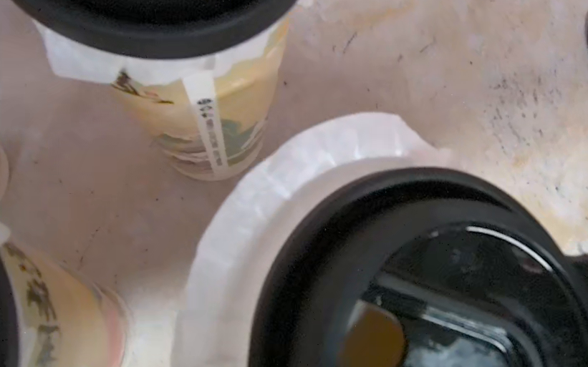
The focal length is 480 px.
**Question:** Estimate the camera's range to the leak-proof paper seen at column 255, row 220. In inches, please. Leave out the unit.
**Answer:** 4.6

**Question:** What's the z-distance of the black lid seen at column 432, row 355 from the camera? In inches, please. Leave out the unit.
**Answer:** 3.9

**Question:** How far away from the viewer does the spot at column 450, row 184 sit? In inches, please. Leave out the unit.
**Answer:** 4.2

**Question:** How far off is the leak-proof paper seen at column 255, row 220 from the spot at column 325, row 162? In inches, please. Leave out the unit.
**Answer:** 0.8

